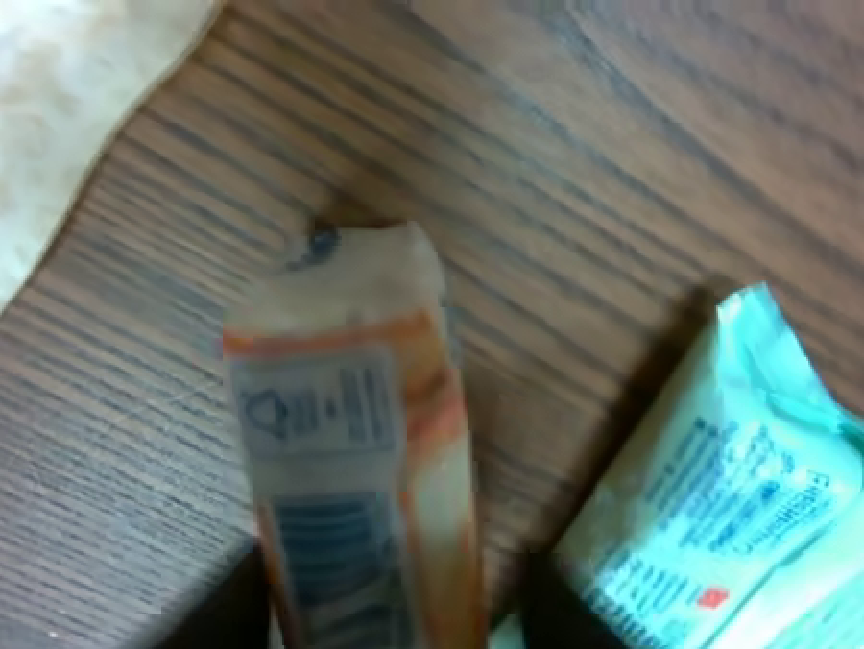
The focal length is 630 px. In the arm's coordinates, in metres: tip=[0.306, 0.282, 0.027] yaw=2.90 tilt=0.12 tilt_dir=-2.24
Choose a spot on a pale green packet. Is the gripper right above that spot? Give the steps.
Pale green packet: pixel (788, 555)
Going straight down, the gripper lands at: (400, 572)
Gap right in the picture ≈ 0.066 m
Gap up in the picture ≈ -0.004 m
Picture right, in the arm's axes = (cos(yaw), sin(yaw)) = (cos(2.90), sin(2.90)) = (-0.971, 0.239)
Picture up, in the arm's axes = (-sin(yaw), cos(yaw)) = (-0.239, -0.971)
Move = gap right * picture right + gap up * picture up = 0.066 * (-0.971, 0.239) + (-0.004) * (-0.239, -0.971) = (-0.063, 0.020) m
New position = tip + move = (0.306, 0.282) + (-0.063, 0.020) = (0.243, 0.302) m
Distance to move = sqrt((-0.063)^2 + 0.020^2) = 0.066 m
Lined up (within 0.02 m)? 0.066 >= 0.02, so no
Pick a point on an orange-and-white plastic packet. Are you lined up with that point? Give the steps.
Orange-and-white plastic packet: pixel (340, 356)
Going straight down, the gripper lands at: (400, 572)
Gap right in the picture ≈ -0.008 m
Gap up in the picture ≈ 0.040 m
Picture right, in the arm's axes = (cos(yaw), sin(yaw)) = (cos(2.90), sin(2.90)) = (-0.971, 0.239)
Picture up, in the arm's axes = (-sin(yaw), cos(yaw)) = (-0.239, -0.971)
Move = gap right * picture right + gap up * picture up = -0.008 * (-0.971, 0.239) + 0.040 * (-0.239, -0.971) = (-0.002, -0.041) m
New position = tip + move = (0.306, 0.282) + (-0.002, -0.041) = (0.304, 0.241) m
Distance to move = sqrt((-0.002)^2 + (-0.041)^2) = 0.041 m
Lined up (within 0.02 m)? 0.041 >= 0.02, so no
